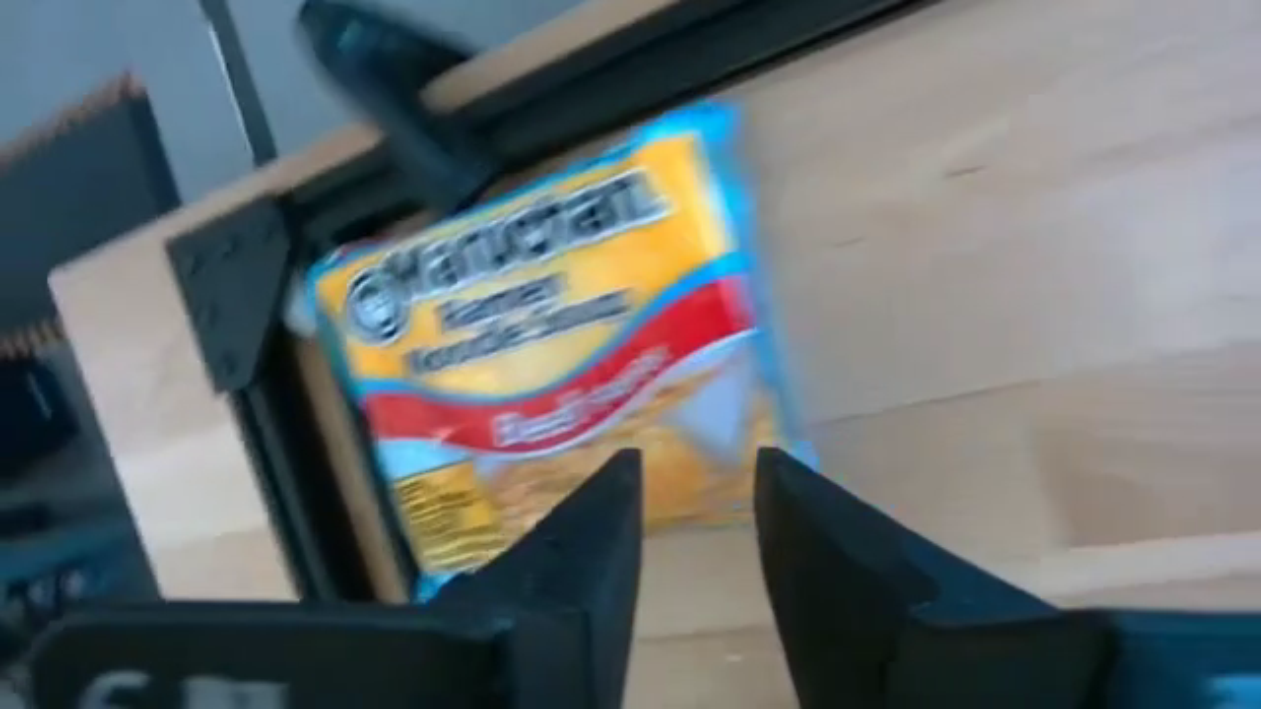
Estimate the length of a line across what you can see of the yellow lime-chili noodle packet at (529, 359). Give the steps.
Real span ≈ 11.7 cm
Edge pixels: (357, 402), (759, 302)
Span in the image = √((759 - 357)² + (402 - 302)²) = 414 px
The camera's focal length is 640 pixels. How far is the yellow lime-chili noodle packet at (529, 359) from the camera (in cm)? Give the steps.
Depth = focal length × real span / span in the image = 640 × 11.7 / 414 = 18.1 cm
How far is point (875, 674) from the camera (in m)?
0.06
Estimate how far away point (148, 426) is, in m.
0.27
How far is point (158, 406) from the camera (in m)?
0.26
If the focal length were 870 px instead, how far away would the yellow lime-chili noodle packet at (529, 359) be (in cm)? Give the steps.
Depth = focal length × real span / span in the image = 870 × 11.7 / 414 = 24.6 cm
